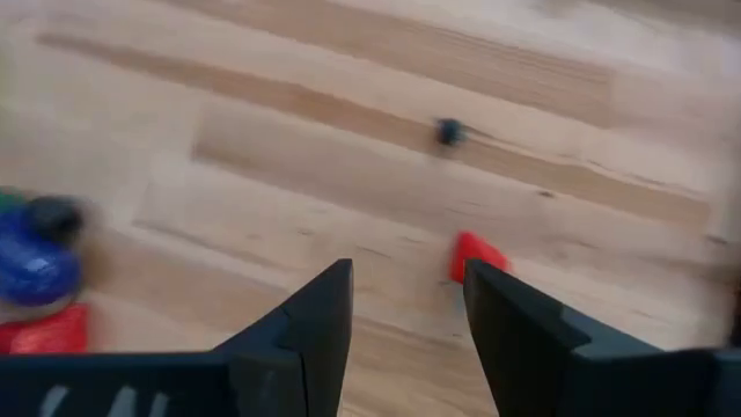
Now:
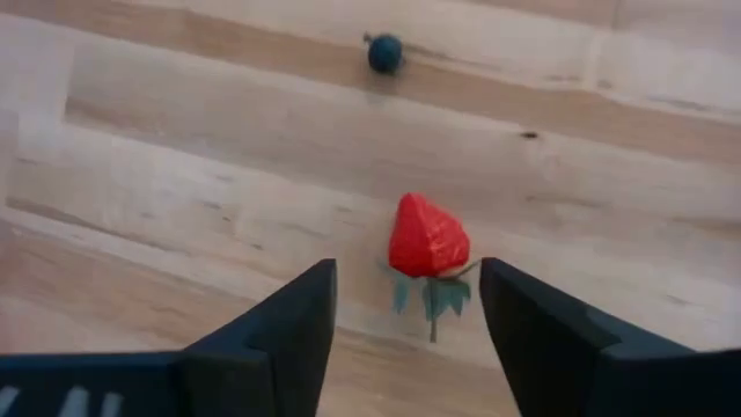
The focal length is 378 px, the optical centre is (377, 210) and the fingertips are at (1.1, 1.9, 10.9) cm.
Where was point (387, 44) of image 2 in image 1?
[453, 126]
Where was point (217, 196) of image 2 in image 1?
[309, 224]
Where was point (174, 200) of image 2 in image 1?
[275, 226]
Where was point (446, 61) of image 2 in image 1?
[490, 139]
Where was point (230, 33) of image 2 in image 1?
[333, 105]
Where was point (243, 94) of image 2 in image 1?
[338, 150]
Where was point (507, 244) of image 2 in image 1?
[528, 269]
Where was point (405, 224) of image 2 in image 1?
[457, 252]
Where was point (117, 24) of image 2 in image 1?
[240, 90]
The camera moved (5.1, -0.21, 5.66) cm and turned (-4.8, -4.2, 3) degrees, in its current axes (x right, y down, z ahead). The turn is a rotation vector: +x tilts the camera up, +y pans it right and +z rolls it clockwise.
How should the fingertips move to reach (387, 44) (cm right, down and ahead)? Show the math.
In image 1: (453, 126)
Lens distortion: small
Corrected for the turn = (453, 126) rotated by (4.8, 4.2, -3) degrees = (479, 85)
Shift in x = 479 - 387 = 92 px
Pixels from centre = 479 - 377 = 102 px
Depth = (focal length · move right - pixels from centre · move ahead) / shift = (378 · 5.1 - 102 · 5.66) / 92 = (1927.8 - 577.32) / 92 = 1350.48 / 92 = 14.7 cm
Right of the camera = (x - centre x) · depth / focal length = (387 - 377) · 14.7 / 378 = 0.4 cm
Down from the camera = (y - centre y) · depth / focal length = (44 - 210) · 14.7 / 378 = -6.5 cm
Offset = (right, down, depth) - fingertips = (0.4, -6.5, 14.7) - (1.1, 1.9, 10.9) = (-0.7, -8.4, 3.8) cm
Is that point where the fingertips would close? no
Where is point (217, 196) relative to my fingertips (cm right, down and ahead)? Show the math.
In image 1: (309, 224)
Lens distortion: small
Corrected for the turn = (309, 224) rotated by (4.8, 4.2, -3) degrees = (337, 195)
Shift in x = 337 - 217 = 120 px
Pixels from centre = 337 - 377 = -40 px
Depth = (focal length · move right - pixels from centre · move ahead) / shift = (378 · 5.1 - (-40) · 5.66) / 120 = (1927.8 - (-226.4)) / 120 = 2154.2 / 120 = 18.0 cm
Right of the camera = (x - centre x) · depth / focal length = (217 - 377) · 18.0 / 378 = -7.6 cm
Down from the camera = (y - centre y) · depth / focal length = (196 - 210) · 18.0 / 378 = -0.7 cm
Offset = (right, down, depth) - fingertips = (-7.6, -0.7, 18.0) - (1.1, 1.9, 10.9) = (-8.7, -2.6, 7.1) cm
Is that point where the fingertips would close? no
